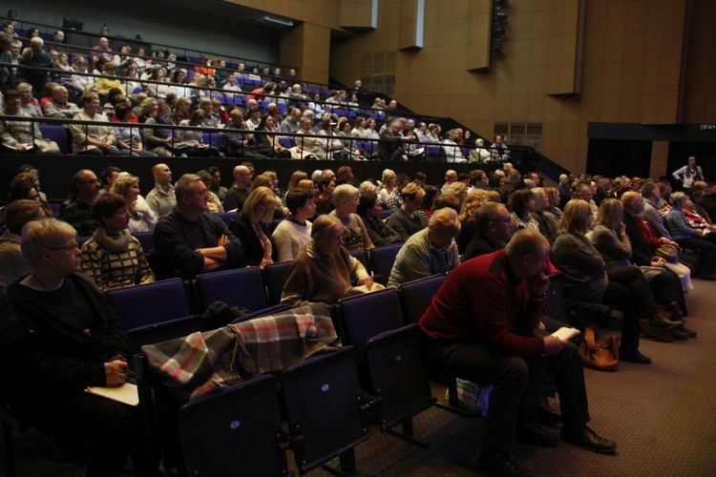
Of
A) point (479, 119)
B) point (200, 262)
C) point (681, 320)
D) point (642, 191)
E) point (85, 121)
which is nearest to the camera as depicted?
point (200, 262)

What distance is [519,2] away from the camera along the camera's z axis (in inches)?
589

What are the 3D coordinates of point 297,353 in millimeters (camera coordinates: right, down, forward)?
(-247, 470, 2359)

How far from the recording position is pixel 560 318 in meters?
3.82

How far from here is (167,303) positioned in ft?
9.61

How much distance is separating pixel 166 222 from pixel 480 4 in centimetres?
1420

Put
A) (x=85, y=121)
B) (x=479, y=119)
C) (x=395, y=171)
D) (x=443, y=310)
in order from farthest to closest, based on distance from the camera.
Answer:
1. (x=479, y=119)
2. (x=395, y=171)
3. (x=85, y=121)
4. (x=443, y=310)

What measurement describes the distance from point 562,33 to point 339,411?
46.0ft

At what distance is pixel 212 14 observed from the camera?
17.1 meters

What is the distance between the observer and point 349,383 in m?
2.50

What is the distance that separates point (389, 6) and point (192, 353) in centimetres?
1740

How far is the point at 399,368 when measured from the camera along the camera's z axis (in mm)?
2740

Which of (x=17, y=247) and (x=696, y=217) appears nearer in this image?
(x=17, y=247)

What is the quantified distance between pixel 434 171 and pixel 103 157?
19.5ft

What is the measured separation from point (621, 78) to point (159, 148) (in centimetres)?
1130

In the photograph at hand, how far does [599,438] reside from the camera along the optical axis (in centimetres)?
288

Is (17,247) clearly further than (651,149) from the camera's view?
No

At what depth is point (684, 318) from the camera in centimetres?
528

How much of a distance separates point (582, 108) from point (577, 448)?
42.6 feet

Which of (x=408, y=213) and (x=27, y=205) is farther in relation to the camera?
(x=408, y=213)

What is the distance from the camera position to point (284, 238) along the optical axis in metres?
3.95

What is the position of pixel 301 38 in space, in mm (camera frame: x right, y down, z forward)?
(-1712, -6029, 17422)

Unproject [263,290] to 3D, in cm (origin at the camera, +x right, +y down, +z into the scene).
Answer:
(-56, 31, 343)
